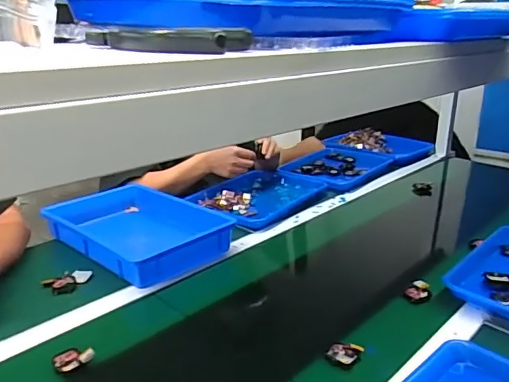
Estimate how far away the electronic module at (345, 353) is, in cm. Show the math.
Edges: (325, 352), (363, 352)
True size ≈ 5.3 cm
Apparent size = 363 - 325 = 38 px
Focal length ≈ 480 px
Distance from the camera = focal length × true size / apparent size = 480 × 5.3 / 38 = 66.9 cm
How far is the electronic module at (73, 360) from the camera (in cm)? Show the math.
Edges: (54, 368), (93, 348)
True size ≈ 5.9 cm
Apparent size = √((93 - 54)² + (368 - 348)²) = 44 px
Distance from the camera = focal length × true size / apparent size = 480 × 5.9 / 44 = 64.4 cm
